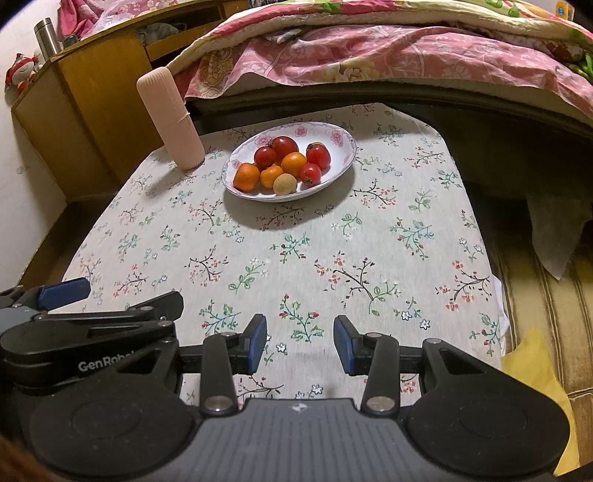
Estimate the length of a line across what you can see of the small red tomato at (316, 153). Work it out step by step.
Real size: about 3.4 cm
Endpoints: (307, 148), (330, 161)
Size in pixels = sqrt((330 - 307)^2 + (161 - 148)^2) = 26 px
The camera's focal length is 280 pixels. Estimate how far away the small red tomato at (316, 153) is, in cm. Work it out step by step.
Distance from the camera = focal length * real size / size in pixels = 280 * 3.4 / 26 = 36.6 cm
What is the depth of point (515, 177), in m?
0.404
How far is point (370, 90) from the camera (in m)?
0.376
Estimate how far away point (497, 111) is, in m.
0.326
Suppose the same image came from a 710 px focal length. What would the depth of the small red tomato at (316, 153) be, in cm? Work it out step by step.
Distance from the camera = focal length * real size / size in pixels = 710 * 3.4 / 26 = 92.8 cm
